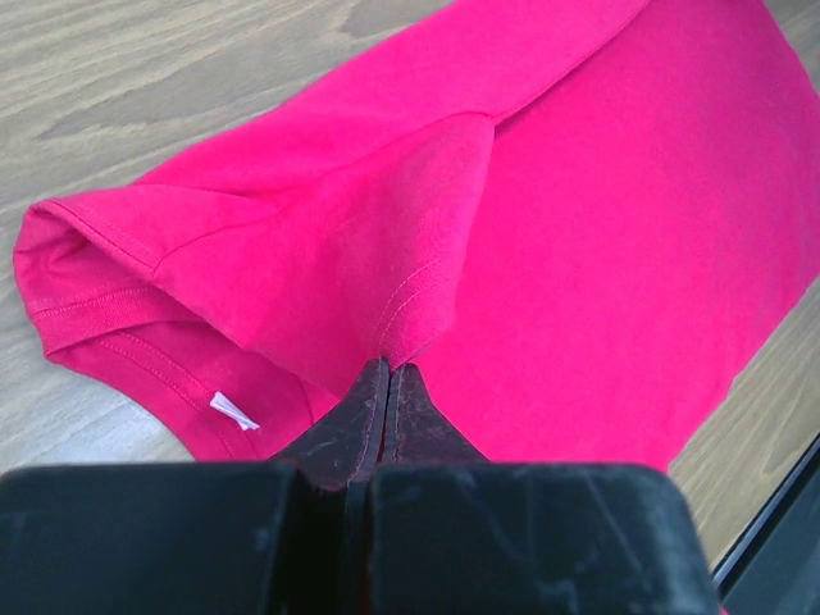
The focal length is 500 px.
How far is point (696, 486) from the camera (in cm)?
37.2
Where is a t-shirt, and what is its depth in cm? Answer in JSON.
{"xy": [551, 204], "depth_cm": 36.2}
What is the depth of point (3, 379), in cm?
23.6
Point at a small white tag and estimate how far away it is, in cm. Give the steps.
Pixel: (221, 402)
Opposite edges: (214, 397), (250, 428)
Size in the image = √((250 - 214)² + (428 - 397)²) = 48 px
Actual size ≈ 2.5 cm
Depth = focal length × actual size / size in the image = 500 × 2.5 / 48 = 26.0 cm
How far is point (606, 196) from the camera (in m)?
0.382
